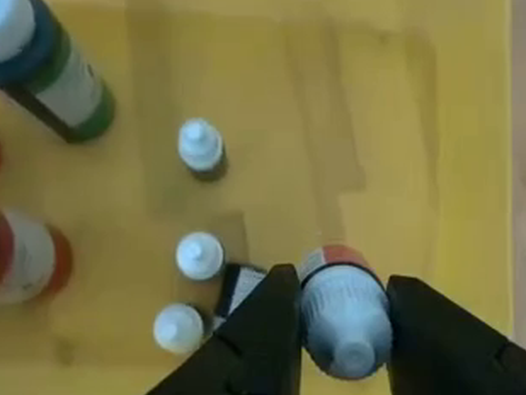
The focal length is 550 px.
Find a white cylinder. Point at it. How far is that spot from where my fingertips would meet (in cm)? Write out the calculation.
Where the fingertips would meet: at (350, 294), depth ≈ 11.0 cm
White cylinder: at (179, 322), depth ≈ 20.0 cm
Forward = object depth - fingertip depth = 20.0 - 11.0 = 9.0 cm
Right of the fingertips ≈ -5.4 cm
Down from the fingertips ≈ 2.6 cm
Straight-line distance = √(forward² + right² + down²) = √(9.0² + (-5.4)² + 2.6²) = 10.8 cm
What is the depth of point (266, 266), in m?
0.245
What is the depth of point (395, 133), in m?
0.259
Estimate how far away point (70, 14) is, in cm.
26.3
